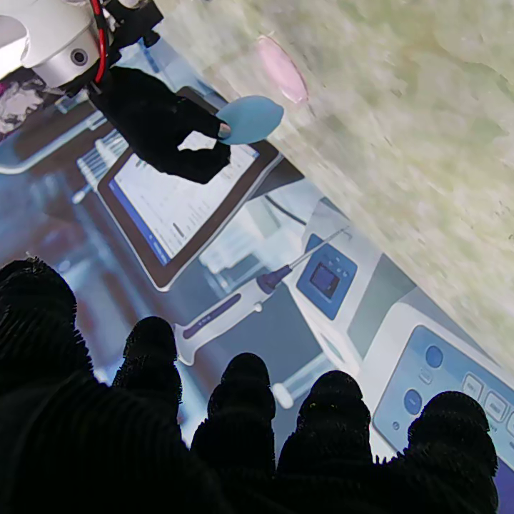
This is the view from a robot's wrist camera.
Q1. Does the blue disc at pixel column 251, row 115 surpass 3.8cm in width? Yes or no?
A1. Yes.

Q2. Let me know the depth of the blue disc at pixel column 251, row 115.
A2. Maybe 15.7in.

